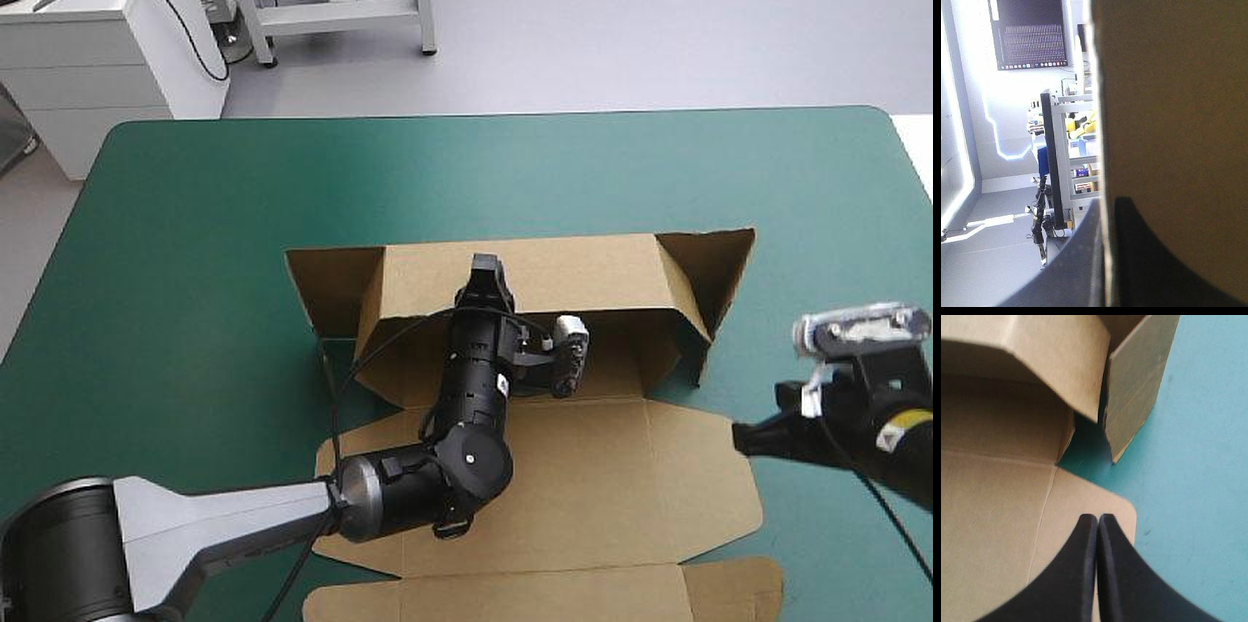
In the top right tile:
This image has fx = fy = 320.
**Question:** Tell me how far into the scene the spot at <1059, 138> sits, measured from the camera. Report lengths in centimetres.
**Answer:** 170.8

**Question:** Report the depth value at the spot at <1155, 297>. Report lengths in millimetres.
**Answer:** 61

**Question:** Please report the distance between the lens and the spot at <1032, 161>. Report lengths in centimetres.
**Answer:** 491.4

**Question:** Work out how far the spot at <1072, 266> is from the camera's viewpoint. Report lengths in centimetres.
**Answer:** 7.5

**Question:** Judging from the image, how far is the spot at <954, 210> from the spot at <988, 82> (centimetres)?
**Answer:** 175.5

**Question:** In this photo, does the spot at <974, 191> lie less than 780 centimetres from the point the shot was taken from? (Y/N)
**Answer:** Y

